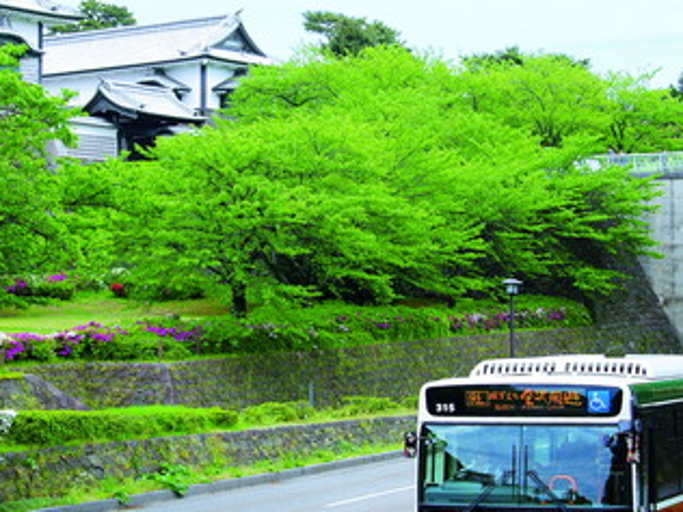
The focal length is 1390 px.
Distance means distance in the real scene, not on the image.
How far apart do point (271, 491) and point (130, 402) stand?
7791mm

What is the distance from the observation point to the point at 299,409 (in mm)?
33028

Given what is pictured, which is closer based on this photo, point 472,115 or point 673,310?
point 472,115

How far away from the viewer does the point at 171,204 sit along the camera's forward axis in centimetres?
3489

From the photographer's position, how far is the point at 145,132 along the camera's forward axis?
6345cm

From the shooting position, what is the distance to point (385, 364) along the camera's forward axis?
44.0m

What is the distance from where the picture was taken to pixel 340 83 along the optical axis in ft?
161

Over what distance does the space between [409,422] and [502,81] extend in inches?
1015

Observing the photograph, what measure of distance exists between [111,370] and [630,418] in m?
21.5

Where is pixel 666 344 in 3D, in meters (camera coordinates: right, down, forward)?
(14.35, 3.90, 61.69)

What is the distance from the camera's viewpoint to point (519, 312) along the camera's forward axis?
54181mm

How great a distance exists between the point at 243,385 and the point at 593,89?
2917cm

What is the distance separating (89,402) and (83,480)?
27.6 feet

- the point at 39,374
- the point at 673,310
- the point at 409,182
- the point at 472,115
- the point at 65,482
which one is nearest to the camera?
the point at 65,482

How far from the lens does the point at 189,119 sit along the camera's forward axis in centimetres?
6487

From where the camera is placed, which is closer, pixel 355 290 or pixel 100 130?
pixel 355 290

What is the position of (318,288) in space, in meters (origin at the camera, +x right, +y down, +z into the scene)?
(-0.66, 0.95, 40.71)

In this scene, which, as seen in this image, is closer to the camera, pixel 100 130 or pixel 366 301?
pixel 366 301

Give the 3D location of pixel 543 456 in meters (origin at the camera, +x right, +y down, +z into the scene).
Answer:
(1.97, 1.96, 13.61)

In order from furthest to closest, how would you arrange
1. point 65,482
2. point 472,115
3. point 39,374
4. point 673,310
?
point 673,310 > point 472,115 > point 39,374 > point 65,482

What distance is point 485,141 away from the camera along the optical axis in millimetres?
52231

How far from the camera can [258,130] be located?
3757 centimetres

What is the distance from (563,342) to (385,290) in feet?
50.9
